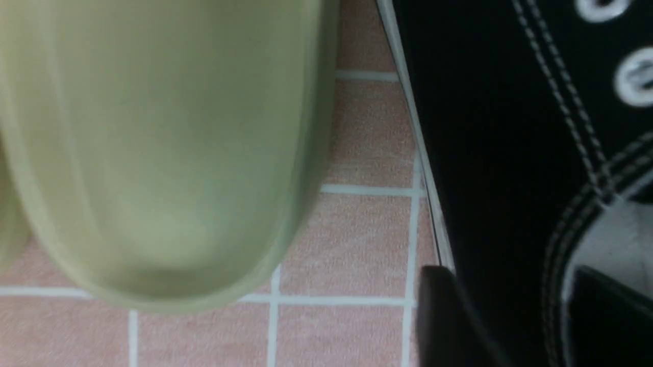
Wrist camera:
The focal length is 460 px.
<question>7 cm — is point (278, 255) closer than that to the camera?
a) No b) Yes</question>
<answer>a</answer>
<question>How far back from the lens is point (217, 90)?
a) 64.1 cm b) 23.3 cm c) 38.7 cm d) 14.0 cm</question>
<answer>d</answer>
<question>Am I right that point (20, 90) is closer to the camera than point (332, 252), or not?
a) Yes b) No</question>
<answer>a</answer>
<question>Which is more close to camera, point (626, 336) or point (74, 214)?
a) point (74, 214) b) point (626, 336)</question>
<answer>b</answer>
<question>At what distance from the camera does point (159, 209) appear?
a) 34.5 cm b) 14.2 cm c) 53.8 cm d) 22.1 cm</question>
<answer>b</answer>
<question>Between point (74, 214) and point (20, 90), how far is it?
a) 3.6 cm b) 5.4 cm c) 8.2 cm</question>
<answer>a</answer>
<question>What is the true 3D distance from point (217, 90) to point (626, 336)?
a) 6.2 cm b) 12.0 cm</question>
<answer>b</answer>
